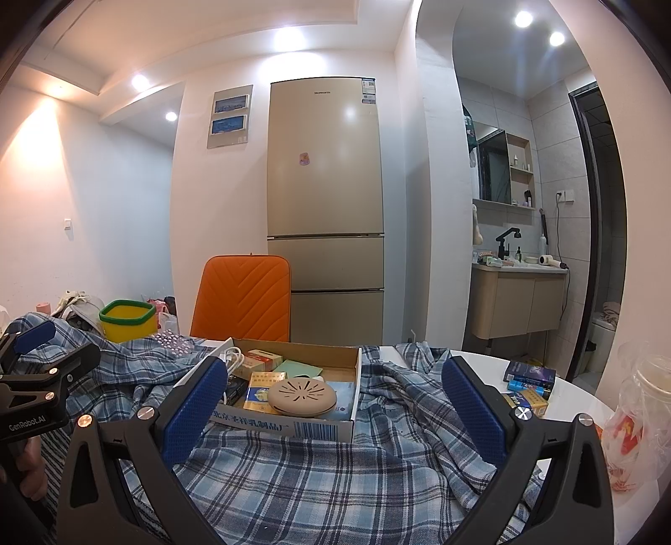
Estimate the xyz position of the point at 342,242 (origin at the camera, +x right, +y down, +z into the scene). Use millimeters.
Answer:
(29, -176, 1117)

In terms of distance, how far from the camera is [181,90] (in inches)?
60.25

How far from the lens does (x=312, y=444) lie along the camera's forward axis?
0.774 ft

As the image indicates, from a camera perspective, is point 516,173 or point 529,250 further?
point 529,250

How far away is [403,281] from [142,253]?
3.08 metres

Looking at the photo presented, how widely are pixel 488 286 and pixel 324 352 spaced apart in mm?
1164

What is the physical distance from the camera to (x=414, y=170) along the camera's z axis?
1377 millimetres

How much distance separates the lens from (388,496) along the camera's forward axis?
0.17 m

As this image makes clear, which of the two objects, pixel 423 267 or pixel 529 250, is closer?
pixel 423 267

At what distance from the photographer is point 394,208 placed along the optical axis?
1.60 meters

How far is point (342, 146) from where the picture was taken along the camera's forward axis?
41.04 inches

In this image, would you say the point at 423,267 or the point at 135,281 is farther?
the point at 135,281

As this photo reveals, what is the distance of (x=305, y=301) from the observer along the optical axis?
3.813ft

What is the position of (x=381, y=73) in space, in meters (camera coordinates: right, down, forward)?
(0.338, -1.532, 1.401)

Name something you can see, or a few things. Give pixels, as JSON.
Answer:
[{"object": "cup", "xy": [641, 419]}, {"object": "white table", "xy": [578, 409]}]

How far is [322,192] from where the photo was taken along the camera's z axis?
108.1 cm

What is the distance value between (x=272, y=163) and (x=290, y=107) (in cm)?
30.5

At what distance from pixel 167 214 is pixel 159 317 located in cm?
164.5
